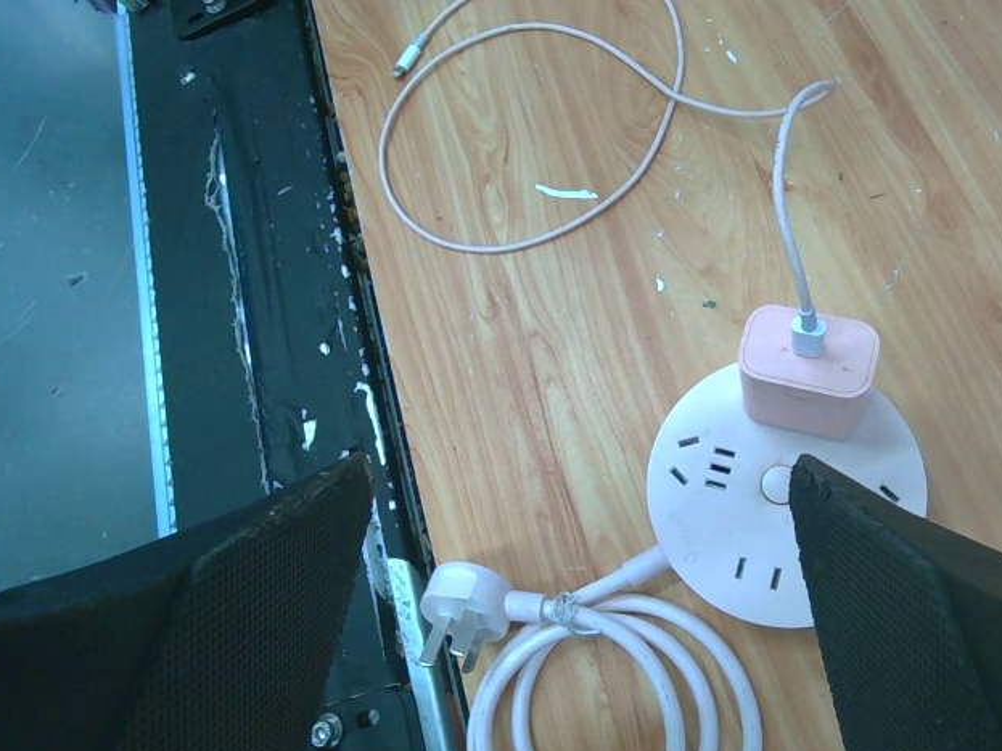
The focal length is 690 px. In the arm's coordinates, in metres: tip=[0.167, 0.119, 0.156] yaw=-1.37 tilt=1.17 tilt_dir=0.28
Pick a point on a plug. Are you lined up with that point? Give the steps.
Plug: at (809, 369)
Where the gripper would land if lowered vertically: (654, 525)
Error right in the image ≈ 0.057 m
Error up in the image ≈ 0.044 m
Image right, in the arm's axes = (cos(yaw), sin(yaw)) = (cos(-1.37), sin(-1.37)) = (0.199, -0.980)
Image up, in the arm's axes = (-sin(yaw), cos(yaw)) = (0.980, 0.199)
Move = error right * image right + error up * image up = 0.057 * (0.199, -0.980) + 0.044 * (0.980, 0.199) = (0.054, -0.047) m
Goal = tip + move = (0.167, 0.119) + (0.054, -0.047) = (0.221, 0.072) m
Distance to move = sqrt(0.054^2 + (-0.047)^2) = 0.072 m
Lined up (within 0.02 m)? 0.072 >= 0.02, so no
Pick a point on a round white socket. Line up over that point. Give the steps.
Round white socket: at (724, 459)
Where the gripper would land if lowered vertically: (654, 525)
Error right in the image ≈ 0.026 m
Error up in the image ≈ 0.024 m
Image right, in the arm's axes = (cos(yaw), sin(yaw)) = (cos(-1.37), sin(-1.37)) = (0.199, -0.980)
Image up, in the arm's axes = (-sin(yaw), cos(yaw)) = (0.980, 0.199)
Move = error right * image right + error up * image up = 0.026 * (0.199, -0.980) + 0.024 * (0.980, 0.199) = (0.029, -0.021) m
Goal = tip + move = (0.167, 0.119) + (0.029, -0.021) = (0.196, 0.098) m
Distance to move = sqrt(0.029^2 + (-0.021)^2) = 0.036 m
Lined up to begin with (within 0.02 m)? 0.036 >= 0.02, so no
